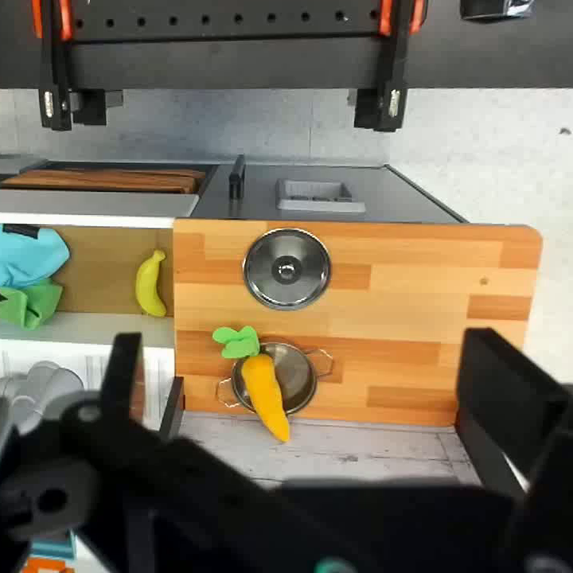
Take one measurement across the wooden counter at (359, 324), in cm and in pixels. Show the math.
Real span ≈ 39.3 cm
Edge pixels: (174, 321), (528, 327)
Span in the image = √((528 − 174)² + (327 − 321)²) = 354 px
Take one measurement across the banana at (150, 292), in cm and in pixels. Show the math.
Real span ≈ 8.1 cm
Edge pixels: (150, 255), (151, 315)
Span in the image = √((151 − 150)² + (315 − 255)²) = 60 px
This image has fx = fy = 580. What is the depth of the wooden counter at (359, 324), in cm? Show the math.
Depth = focal length × real span ÷ span in the image = 580 × 39.3 ÷ 354 = 64.4 cm
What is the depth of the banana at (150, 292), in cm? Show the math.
Depth = focal length × real span ÷ span in the image = 580 × 8.1 ÷ 60 = 78.3 cm
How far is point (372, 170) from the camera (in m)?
1.057
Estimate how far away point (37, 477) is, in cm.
10.9
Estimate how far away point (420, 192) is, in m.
0.861
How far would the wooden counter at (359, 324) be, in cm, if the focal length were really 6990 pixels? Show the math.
Depth = focal length × real span ÷ span in the image = 6990 × 39.3 ÷ 354 = 776.0 cm
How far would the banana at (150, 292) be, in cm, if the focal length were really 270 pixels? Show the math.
Depth = focal length × real span ÷ span in the image = 270 × 8.1 ÷ 60 = 36.5 cm
